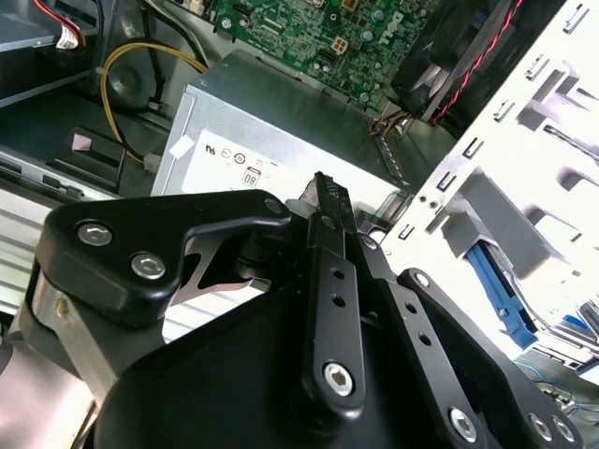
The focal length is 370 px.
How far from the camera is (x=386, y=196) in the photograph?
221 mm

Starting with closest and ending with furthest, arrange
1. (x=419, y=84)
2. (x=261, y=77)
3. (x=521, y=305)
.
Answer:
(x=419, y=84) < (x=261, y=77) < (x=521, y=305)

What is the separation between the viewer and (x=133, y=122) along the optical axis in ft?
1.120

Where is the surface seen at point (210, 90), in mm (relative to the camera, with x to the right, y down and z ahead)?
(-48, -71, 199)

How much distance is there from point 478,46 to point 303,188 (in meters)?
0.114

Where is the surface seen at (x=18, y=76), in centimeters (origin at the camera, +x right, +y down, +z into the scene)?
(-18.1, -9.4, 23.7)

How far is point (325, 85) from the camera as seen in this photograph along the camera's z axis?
0.328 metres

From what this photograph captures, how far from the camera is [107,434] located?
49 millimetres

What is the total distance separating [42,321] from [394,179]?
0.629 feet

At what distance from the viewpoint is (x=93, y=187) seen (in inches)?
8.54

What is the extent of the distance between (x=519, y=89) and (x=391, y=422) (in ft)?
0.552

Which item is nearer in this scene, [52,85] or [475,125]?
[475,125]

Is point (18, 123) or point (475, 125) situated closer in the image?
point (475, 125)

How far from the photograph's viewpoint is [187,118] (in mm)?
200

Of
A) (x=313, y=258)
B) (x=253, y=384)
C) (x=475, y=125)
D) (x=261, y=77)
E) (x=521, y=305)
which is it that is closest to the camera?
(x=253, y=384)

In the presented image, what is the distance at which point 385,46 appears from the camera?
0.996 feet

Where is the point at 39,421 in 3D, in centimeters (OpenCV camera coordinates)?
(-27.6, 21.3, 39.1)

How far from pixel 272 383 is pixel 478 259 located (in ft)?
1.147

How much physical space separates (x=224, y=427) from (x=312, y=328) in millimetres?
23

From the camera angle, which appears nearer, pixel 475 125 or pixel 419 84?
pixel 475 125

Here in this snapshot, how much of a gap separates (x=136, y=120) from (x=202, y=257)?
0.299 m

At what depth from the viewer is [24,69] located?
0.787 feet

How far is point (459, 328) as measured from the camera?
9.6 centimetres
